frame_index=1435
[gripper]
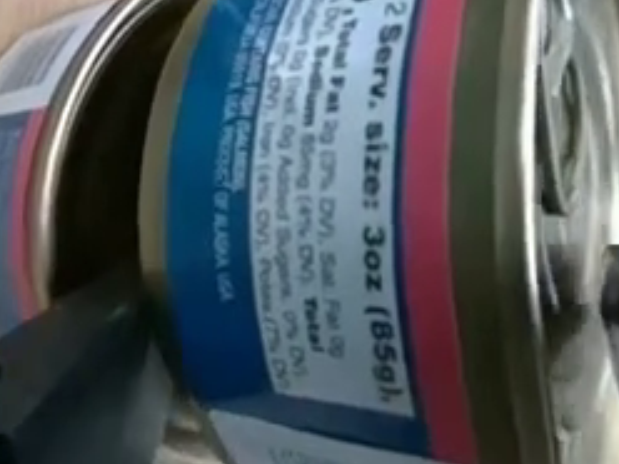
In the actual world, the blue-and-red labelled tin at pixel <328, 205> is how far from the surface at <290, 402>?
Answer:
2.4 cm
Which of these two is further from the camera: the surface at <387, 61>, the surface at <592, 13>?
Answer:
the surface at <592, 13>
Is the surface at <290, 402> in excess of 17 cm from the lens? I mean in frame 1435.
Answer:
no
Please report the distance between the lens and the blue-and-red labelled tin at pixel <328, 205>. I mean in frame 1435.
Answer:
8.7 cm
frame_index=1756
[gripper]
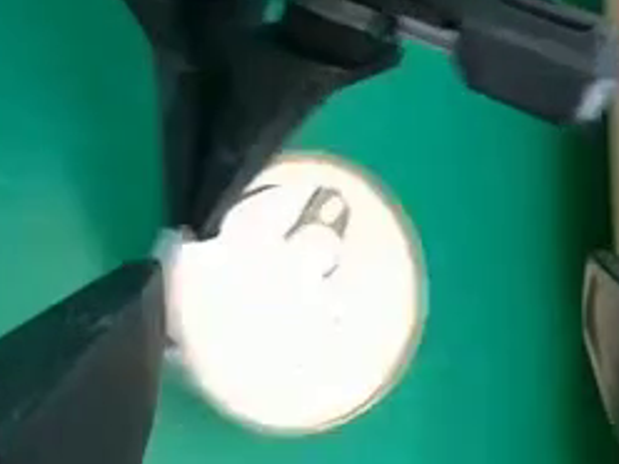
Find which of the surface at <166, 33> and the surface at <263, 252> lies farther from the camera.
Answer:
the surface at <263, 252>
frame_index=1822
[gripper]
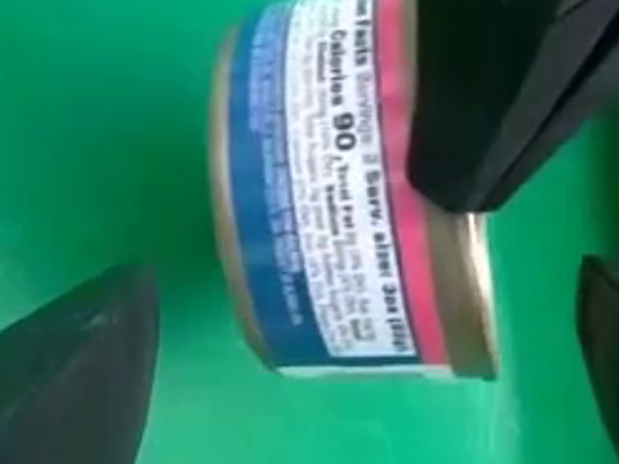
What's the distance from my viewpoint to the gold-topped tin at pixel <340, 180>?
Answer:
13.1 cm
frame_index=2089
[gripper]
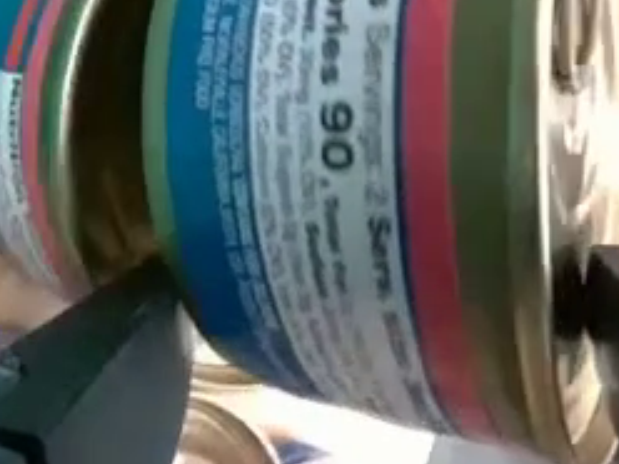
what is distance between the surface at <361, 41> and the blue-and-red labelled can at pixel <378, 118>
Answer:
0.8 cm
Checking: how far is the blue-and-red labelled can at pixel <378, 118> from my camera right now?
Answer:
8.0 cm
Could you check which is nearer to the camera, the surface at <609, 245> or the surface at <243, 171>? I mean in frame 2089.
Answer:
the surface at <243, 171>
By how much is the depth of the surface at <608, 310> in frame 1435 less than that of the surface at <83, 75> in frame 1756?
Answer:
16.9 cm
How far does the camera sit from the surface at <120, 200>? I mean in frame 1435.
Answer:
11.4 cm
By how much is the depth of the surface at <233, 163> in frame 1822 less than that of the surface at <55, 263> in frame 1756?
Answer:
12.8 cm
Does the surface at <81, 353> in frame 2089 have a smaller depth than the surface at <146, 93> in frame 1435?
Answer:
yes
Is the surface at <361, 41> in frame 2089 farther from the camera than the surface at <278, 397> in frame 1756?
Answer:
no
